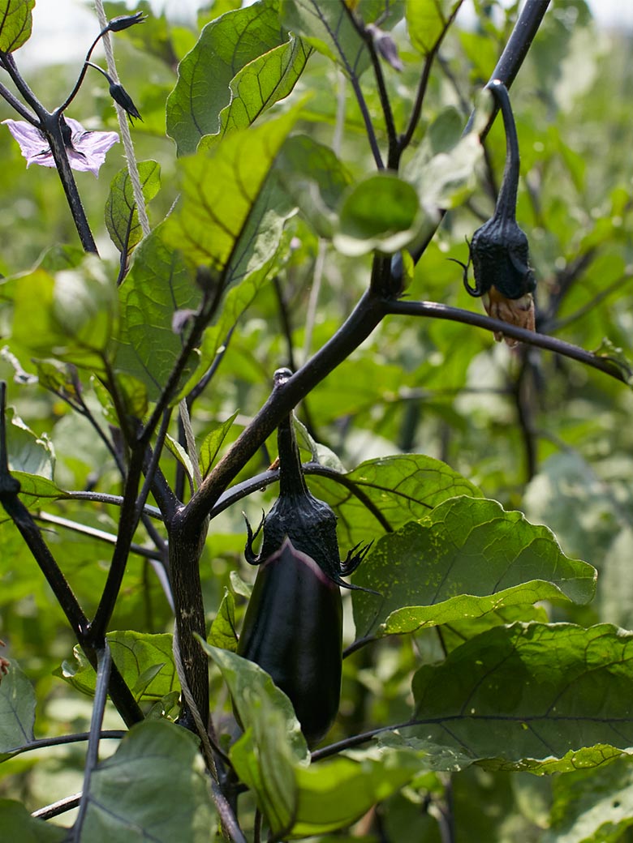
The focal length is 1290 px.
narrower than 0.022 meters, the glossy dark purple eggplant at (298, 594)? (Y/N)
N
Please, the length of the dried flower remnant at (503, 243)? In m, please.
0.114 meters
Using depth, how far is the green leaf at (462, 568) from the glossy dark purple eggplant at (298, 594)? In m, please.
0.093 meters
Check the length of the glossy dark purple eggplant at (298, 594). In m, please.
0.171 meters
